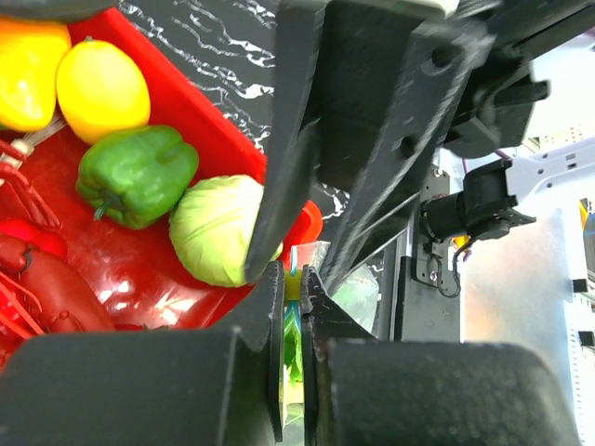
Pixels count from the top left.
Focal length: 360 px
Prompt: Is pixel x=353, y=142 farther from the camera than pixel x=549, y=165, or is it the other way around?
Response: pixel x=549, y=165

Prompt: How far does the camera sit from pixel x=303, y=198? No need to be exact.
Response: roughly 19 centimetres

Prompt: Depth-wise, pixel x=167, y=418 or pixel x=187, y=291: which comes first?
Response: pixel x=167, y=418

